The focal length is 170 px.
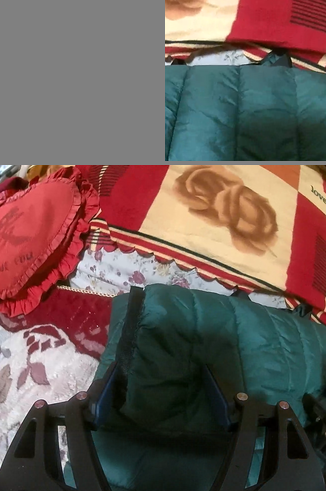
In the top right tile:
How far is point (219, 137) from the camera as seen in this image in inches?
4.49

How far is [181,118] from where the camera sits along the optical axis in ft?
0.406

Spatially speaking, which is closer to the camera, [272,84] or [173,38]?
[272,84]

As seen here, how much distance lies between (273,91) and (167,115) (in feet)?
0.290

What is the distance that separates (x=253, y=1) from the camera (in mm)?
236

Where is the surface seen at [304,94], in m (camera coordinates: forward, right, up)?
(0.142, 0.050, -0.010)

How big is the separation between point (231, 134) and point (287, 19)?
188 millimetres

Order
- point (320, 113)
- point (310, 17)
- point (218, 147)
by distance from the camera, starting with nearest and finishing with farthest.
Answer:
point (218, 147)
point (320, 113)
point (310, 17)

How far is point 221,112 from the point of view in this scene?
127mm

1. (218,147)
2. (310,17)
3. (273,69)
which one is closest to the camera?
(218,147)

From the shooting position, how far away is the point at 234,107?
0.131 metres

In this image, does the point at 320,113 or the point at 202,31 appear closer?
the point at 320,113

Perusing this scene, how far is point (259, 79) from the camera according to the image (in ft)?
0.496

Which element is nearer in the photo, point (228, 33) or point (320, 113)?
point (320, 113)

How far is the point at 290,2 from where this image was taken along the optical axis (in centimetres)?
23.4

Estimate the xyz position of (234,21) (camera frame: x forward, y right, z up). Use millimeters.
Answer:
(236, -14, 85)

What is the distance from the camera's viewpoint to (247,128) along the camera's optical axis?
121 millimetres

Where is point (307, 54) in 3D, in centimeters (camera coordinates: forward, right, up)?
(23.6, 8.8, 4.2)

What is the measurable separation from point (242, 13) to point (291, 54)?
3.49 inches

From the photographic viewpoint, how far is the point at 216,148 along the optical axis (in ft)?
0.355

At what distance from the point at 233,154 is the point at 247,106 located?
0.040 meters

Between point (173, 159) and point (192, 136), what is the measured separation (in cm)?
2.3

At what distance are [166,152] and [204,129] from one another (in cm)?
3.3
